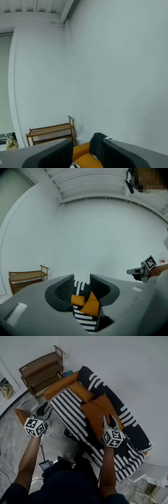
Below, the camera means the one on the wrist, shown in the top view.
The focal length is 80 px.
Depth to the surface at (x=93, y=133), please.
94.3 cm
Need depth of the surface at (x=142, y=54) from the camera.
46.8 cm
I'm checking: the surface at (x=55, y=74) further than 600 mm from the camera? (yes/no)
Yes
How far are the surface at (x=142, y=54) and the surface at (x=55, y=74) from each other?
129.9 cm
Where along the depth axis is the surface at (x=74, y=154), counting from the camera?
66.9 cm
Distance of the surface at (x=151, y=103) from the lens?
41.3 cm
